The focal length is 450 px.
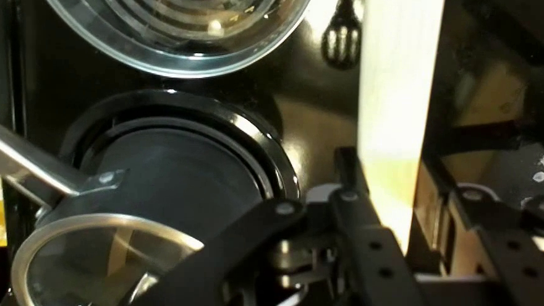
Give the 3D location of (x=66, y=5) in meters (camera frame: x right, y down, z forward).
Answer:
(-0.144, -0.105, 0.328)

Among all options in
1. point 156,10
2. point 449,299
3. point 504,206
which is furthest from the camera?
point 156,10

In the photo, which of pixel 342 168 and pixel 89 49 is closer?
pixel 342 168

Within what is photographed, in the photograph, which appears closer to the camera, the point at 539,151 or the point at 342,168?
the point at 342,168

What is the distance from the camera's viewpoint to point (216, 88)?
0.38 m

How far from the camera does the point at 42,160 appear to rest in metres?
0.32

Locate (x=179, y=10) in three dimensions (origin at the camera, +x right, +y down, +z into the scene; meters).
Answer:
(-0.068, -0.106, 0.339)

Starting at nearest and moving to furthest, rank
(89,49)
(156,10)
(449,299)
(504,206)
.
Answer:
1. (449,299)
2. (504,206)
3. (156,10)
4. (89,49)

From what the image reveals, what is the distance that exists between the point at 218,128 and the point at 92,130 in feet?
0.37

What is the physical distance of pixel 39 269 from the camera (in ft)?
1.19

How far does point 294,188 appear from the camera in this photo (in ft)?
1.40

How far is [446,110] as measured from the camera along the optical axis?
0.38 metres

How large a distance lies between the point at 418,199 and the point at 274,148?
0.828ft

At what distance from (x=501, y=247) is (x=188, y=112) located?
32.6 cm

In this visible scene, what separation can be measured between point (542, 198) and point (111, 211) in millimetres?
256

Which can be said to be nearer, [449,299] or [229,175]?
[449,299]

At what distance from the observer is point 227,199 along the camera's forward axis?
1.169ft

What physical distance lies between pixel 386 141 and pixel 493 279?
2.59 inches

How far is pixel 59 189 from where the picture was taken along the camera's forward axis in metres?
0.32

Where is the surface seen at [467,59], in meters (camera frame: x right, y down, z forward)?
(0.155, -0.075, 0.348)

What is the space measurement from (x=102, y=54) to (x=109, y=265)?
17.7cm

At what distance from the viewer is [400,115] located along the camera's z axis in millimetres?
144

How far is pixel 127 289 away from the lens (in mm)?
410
